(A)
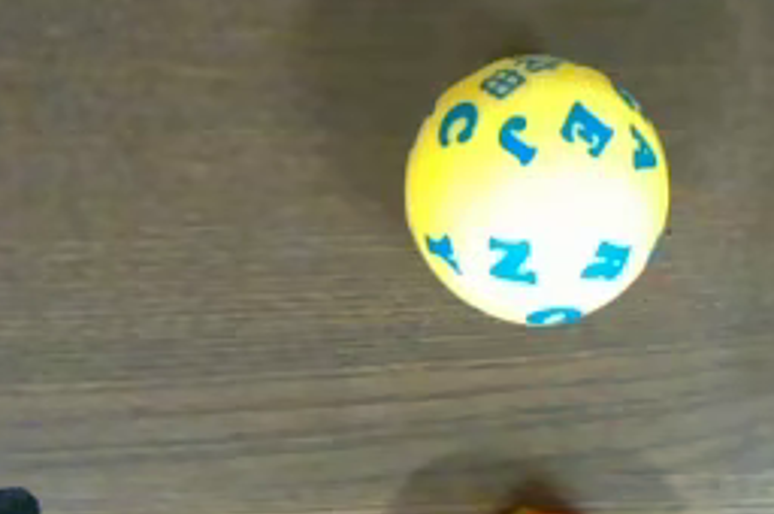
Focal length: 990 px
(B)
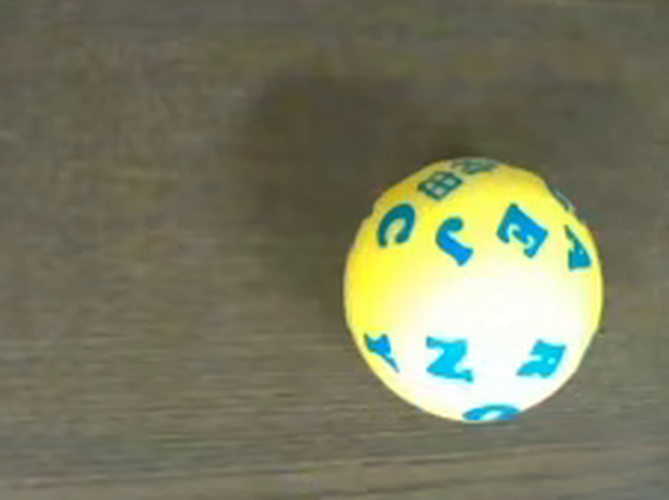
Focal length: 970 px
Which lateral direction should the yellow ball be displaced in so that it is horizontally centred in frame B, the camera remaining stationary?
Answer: Left
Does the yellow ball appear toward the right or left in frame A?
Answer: Right
